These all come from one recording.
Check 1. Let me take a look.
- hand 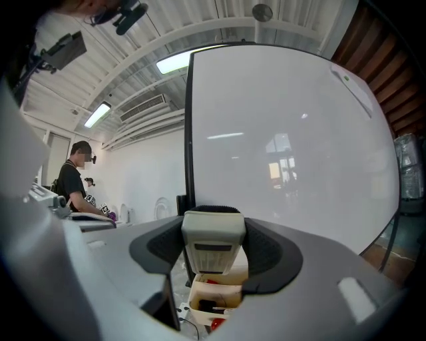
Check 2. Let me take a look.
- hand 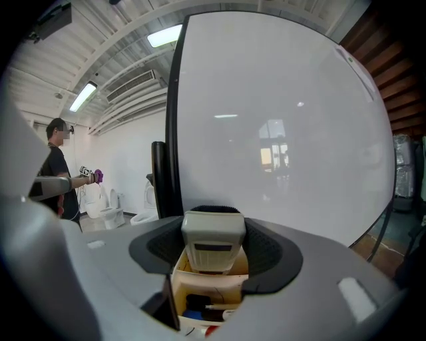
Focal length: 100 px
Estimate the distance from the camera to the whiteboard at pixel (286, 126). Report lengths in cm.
13.0cm
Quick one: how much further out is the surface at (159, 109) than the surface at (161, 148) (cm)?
176.5cm
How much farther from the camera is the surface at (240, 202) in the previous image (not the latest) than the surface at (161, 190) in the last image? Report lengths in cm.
5.6cm
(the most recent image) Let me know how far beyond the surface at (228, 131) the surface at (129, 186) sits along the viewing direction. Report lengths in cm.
174.3cm
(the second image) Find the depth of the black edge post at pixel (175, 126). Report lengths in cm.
14.7cm
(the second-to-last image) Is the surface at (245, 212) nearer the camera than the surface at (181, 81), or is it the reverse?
the surface at (245, 212)
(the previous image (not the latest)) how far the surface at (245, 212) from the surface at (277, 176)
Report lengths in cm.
9.9cm
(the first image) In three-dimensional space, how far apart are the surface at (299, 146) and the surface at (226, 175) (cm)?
17.8cm
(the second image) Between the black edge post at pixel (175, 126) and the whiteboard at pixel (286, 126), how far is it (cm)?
17.4cm
